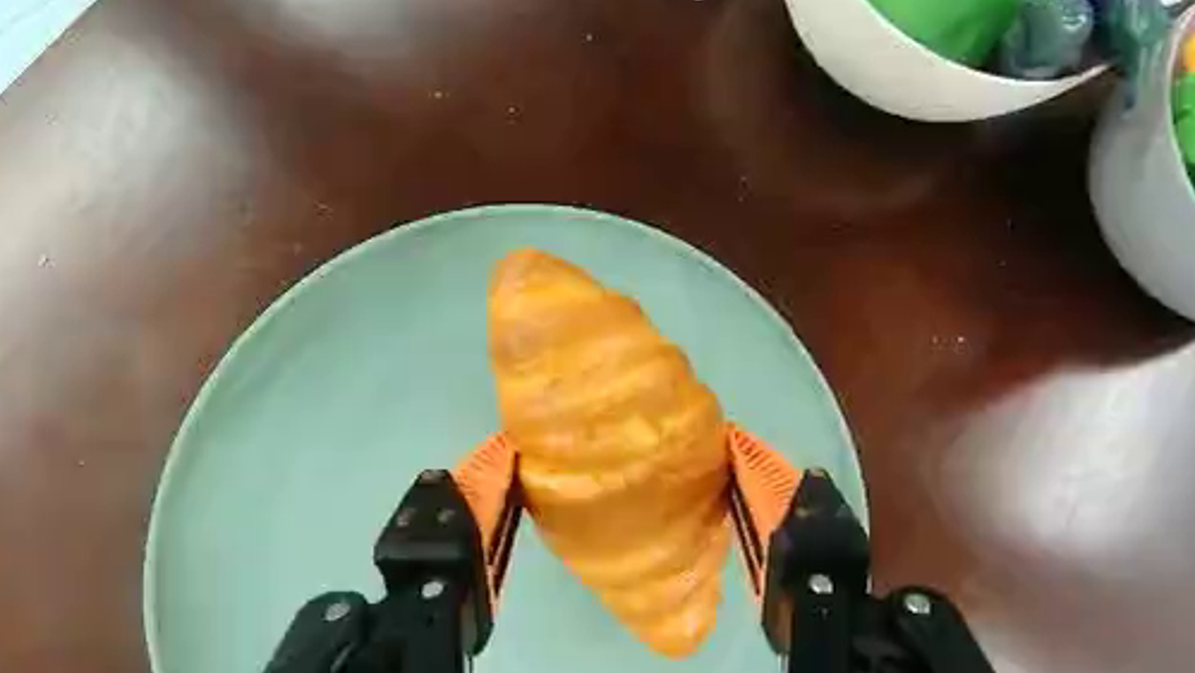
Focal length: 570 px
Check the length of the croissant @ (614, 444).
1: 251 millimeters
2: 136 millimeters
2
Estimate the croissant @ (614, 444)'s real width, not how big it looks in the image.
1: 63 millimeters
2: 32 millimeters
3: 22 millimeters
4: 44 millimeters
1
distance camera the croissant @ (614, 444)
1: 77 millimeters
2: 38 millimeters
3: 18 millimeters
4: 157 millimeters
4
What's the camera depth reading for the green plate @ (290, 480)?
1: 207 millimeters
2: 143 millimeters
1
